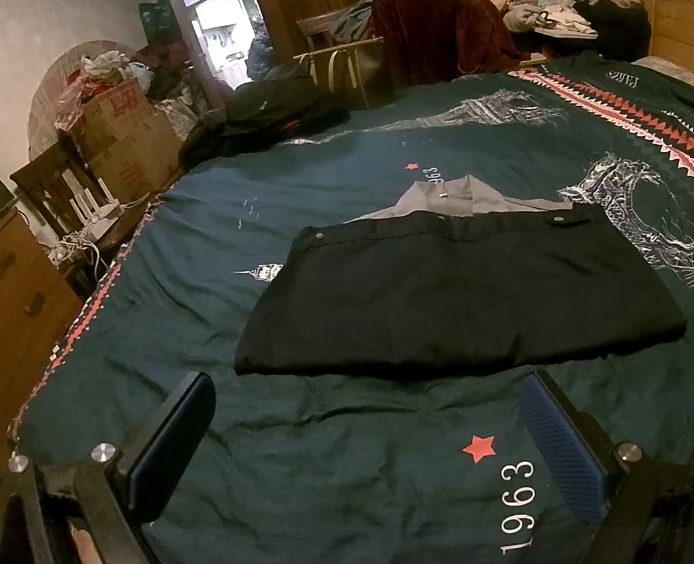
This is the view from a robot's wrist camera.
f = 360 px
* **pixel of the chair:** 320,24
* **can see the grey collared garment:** 1
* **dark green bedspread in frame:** 1
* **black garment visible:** 1
